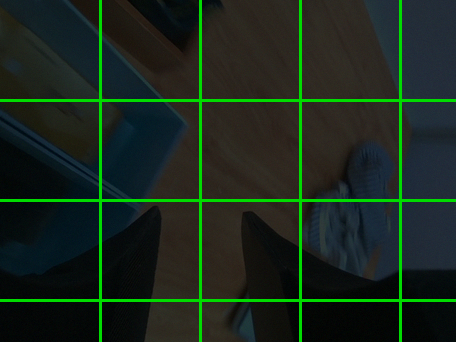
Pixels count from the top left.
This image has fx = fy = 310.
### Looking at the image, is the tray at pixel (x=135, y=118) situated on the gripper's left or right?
left

